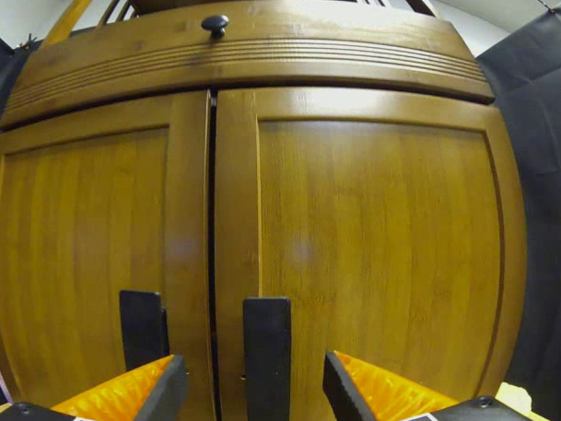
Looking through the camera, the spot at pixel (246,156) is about 8.7 in away.
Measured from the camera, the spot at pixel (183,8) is 10.3 in away.
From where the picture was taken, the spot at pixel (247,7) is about 10.2 in away.
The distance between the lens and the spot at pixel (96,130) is 8.8 in.
